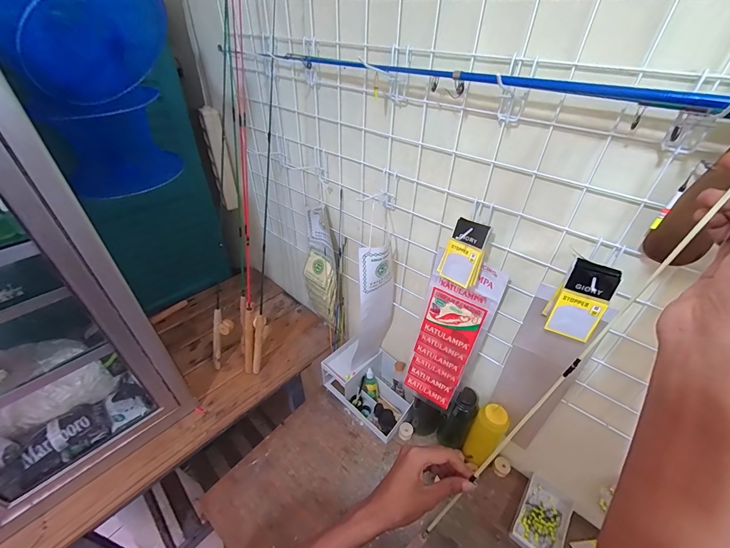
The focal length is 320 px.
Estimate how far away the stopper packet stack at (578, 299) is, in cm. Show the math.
Edges: (600, 264), (563, 336)
Real size ≈ 10.1 cm
Size in the image = sqrt((600 - 563)^2 + (336 - 264)^2) = 81 px
Depth = focal length * real size / size in the image = 320 * 10.1 / 81 = 39.9 cm
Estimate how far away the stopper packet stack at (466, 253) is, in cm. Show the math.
Edges: (478, 222), (453, 283)
Real size ≈ 10.1 cm
Size in the image = sqrt((478 - 453)^2 + (283 - 222)^2) = 66 px
Depth = focal length * real size / size in the image = 320 * 10.1 / 66 = 49.0 cm
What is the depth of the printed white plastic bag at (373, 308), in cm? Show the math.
Edges: (375, 247), (367, 362)
Real size ≈ 25.1 cm
Size in the image = sqrt((375 - 367)^2 + (362 - 247)^2) = 115 px
Depth = focal length * real size / size in the image = 320 * 25.1 / 115 = 69.8 cm
